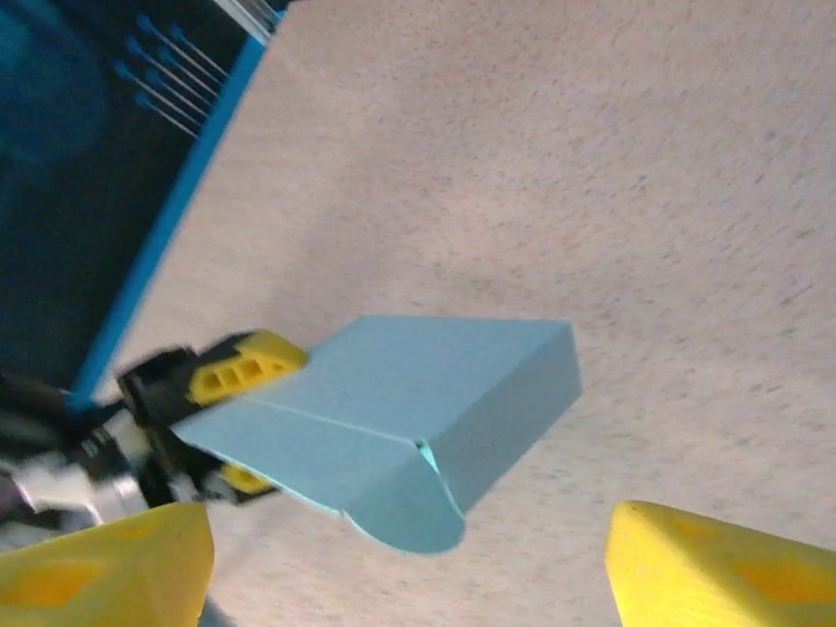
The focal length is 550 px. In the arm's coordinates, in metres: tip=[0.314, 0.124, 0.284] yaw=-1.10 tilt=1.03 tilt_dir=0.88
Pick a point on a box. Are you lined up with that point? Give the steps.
Box: pixel (425, 383)
Where the gripper would land if it went straight down: (681, 567)
Error right in the picture ≈ -0.064 m
Error up in the picture ≈ 0.072 m
Picture right, in the arm's axes = (cos(yaw), sin(yaw)) = (cos(-1.10), sin(-1.10)) = (0.454, -0.891)
Picture up, in the arm's axes = (-sin(yaw), cos(yaw)) = (0.891, 0.454)
Move = error right * picture right + error up * picture up = -0.064 * (0.454, -0.891) + 0.072 * (0.891, 0.454) = (0.035, 0.090) m
New position = tip + move = (0.314, 0.124) + (0.035, 0.090) = (0.349, 0.214) m
Distance to move = sqrt(0.035^2 + 0.090^2) = 0.097 m
Lined up (within 0.02 m)? 0.097 >= 0.02, so no
